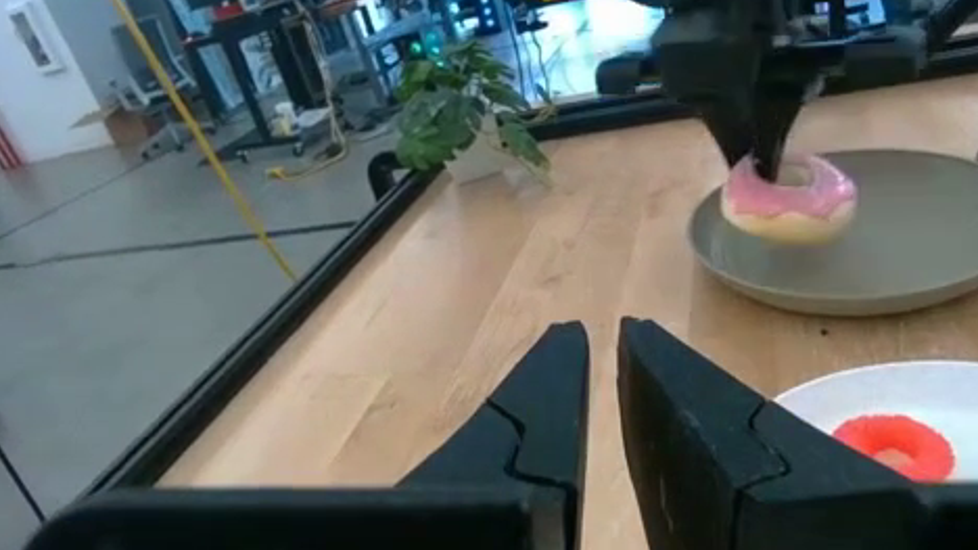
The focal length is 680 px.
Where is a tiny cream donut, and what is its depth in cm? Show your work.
Location: (799, 210)
Endpoints: (722, 200), (855, 200)
Size in the image = 855 - 722 = 133 px
True size ≈ 7.9 cm
Depth = focal length * true size / size in the image = 680 * 7.9 / 133 = 40.4 cm
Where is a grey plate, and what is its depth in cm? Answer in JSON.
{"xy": [947, 220], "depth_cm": 42.6}
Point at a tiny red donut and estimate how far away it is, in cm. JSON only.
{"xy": [876, 433], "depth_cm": 27.5}
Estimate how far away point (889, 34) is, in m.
0.356
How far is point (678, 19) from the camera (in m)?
0.362
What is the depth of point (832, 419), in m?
0.301
